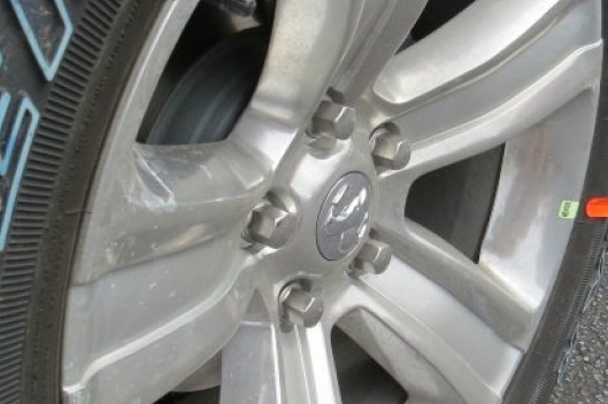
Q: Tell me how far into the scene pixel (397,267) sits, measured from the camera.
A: 120.1 cm
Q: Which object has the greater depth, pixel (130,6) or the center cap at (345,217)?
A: the center cap at (345,217)
